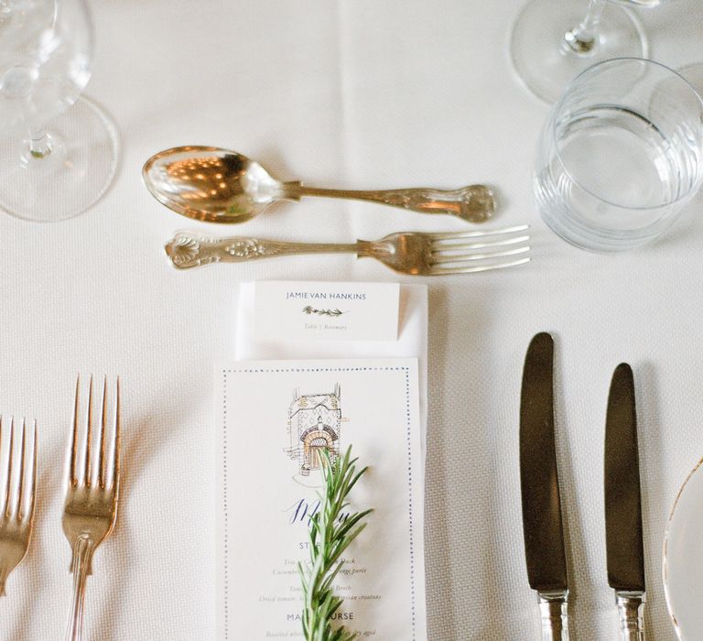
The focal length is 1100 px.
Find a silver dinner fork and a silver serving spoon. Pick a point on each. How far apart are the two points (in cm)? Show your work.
Silver dinner fork: at (382, 250), depth ≈ 53.8 cm
Silver serving spoon: at (257, 188), depth ≈ 54.1 cm
Difference across the image ≈ 6.8 cm
Depth difference = 54.1 − 53.8 = 0.3 cm
Distance = √(difference across the image² + depth difference²) = √(6.8² + 0.3²) = 6.8 cm
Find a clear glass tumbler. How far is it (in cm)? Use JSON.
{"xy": [619, 155], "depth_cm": 55.0}
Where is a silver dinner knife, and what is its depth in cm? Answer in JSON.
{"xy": [542, 489], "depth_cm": 51.6}
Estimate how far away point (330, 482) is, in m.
0.50
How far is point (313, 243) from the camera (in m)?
0.54
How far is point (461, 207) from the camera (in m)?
0.55
